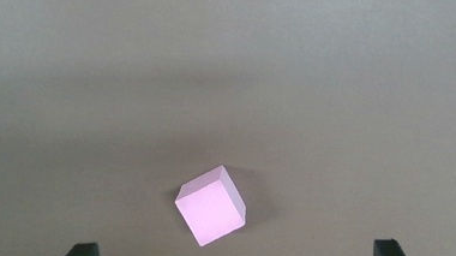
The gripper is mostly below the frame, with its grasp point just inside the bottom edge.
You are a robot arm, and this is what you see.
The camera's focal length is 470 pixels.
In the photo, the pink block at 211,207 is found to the left of the gripper.
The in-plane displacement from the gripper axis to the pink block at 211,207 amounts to 5.2 cm left and 13.2 cm down.
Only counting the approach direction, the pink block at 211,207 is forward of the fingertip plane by 35.9 cm.
